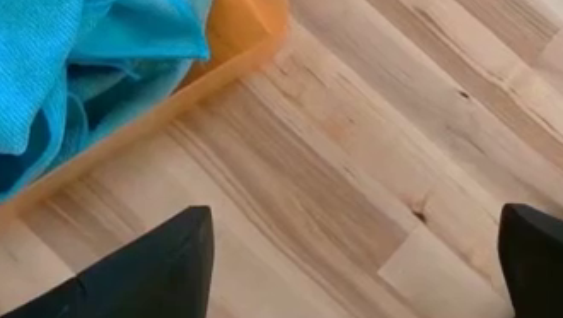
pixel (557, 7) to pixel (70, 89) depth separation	58 mm
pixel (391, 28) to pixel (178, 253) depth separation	300 mm
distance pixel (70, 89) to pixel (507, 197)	290 mm
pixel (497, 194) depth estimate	373 mm
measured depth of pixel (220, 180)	375 mm
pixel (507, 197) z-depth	373 mm
